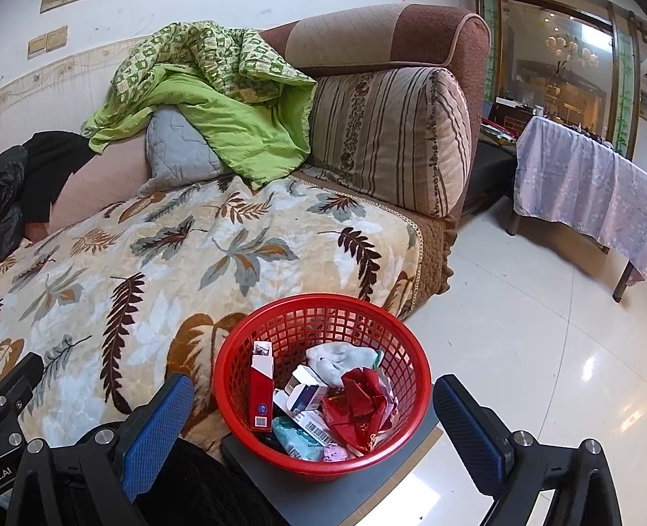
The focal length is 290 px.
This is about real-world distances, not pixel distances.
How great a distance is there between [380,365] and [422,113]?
47.6 cm

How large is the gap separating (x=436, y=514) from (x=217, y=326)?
0.62m

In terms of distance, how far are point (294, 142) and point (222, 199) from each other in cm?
30.2

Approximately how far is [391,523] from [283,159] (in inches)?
37.48

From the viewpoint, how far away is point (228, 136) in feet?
2.42

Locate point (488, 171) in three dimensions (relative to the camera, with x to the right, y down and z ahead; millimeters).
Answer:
(888, -514, 1324)

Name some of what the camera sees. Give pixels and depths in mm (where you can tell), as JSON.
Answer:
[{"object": "glossy tiled floor", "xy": [529, 352], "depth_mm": 786}, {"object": "red carton", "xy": [260, 392], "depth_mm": 264}, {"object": "red mesh basket", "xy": [267, 338]}, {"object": "white cloth", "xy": [337, 359], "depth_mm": 330}, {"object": "grey board", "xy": [351, 498], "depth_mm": 282}, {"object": "teal pack", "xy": [295, 440], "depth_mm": 254}]

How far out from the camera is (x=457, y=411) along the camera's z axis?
3.22 inches

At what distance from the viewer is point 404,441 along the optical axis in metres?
0.20

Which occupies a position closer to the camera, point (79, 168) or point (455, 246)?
point (79, 168)

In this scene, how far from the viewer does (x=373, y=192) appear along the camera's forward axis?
641mm

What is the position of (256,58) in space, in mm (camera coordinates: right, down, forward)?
(-188, -616, 686)

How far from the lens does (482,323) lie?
90.5cm

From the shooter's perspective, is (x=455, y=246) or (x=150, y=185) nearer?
(x=150, y=185)

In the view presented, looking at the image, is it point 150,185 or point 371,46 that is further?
point 150,185

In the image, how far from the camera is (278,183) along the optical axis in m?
0.70

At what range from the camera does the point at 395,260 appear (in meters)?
0.50

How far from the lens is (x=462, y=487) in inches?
18.37
